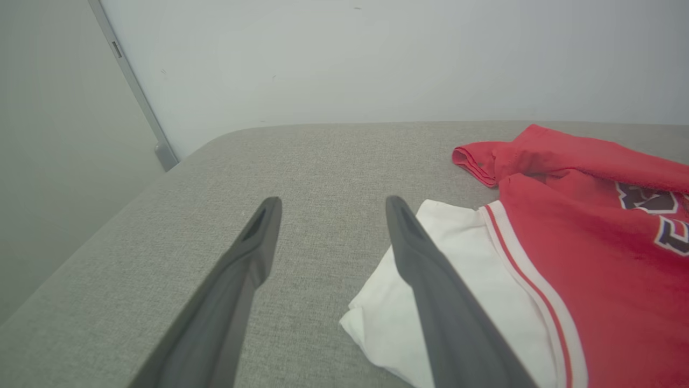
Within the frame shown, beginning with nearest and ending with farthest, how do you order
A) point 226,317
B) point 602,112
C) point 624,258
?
point 226,317 < point 624,258 < point 602,112

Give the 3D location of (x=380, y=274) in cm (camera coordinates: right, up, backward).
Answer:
(2.8, -6.4, -18.9)

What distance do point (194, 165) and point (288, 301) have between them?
0.967ft

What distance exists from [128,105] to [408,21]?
0.72m

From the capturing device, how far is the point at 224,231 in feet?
0.84

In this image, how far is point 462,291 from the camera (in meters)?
0.06

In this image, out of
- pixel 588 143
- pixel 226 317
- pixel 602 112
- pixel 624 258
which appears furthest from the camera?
pixel 602 112

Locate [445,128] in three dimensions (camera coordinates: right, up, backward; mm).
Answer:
(158, 86, -400)

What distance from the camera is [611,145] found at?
0.824 ft

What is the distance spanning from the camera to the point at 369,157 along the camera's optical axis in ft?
1.11

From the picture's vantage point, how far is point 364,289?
7.26 inches

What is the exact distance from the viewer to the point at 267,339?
172 mm

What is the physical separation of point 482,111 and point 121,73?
0.89 meters

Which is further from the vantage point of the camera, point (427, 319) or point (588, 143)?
point (588, 143)

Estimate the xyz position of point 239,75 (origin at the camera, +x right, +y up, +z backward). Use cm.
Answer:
(-24.9, 26.7, -64.0)

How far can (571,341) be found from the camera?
0.448 feet

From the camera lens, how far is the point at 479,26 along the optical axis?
19.33 inches

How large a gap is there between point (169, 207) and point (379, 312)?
269 millimetres

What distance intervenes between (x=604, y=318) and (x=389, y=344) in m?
0.13

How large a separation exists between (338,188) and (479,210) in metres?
0.14

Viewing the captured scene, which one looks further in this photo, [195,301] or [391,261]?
[391,261]

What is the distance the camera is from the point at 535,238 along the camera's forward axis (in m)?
0.19

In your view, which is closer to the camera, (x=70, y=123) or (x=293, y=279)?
(x=293, y=279)
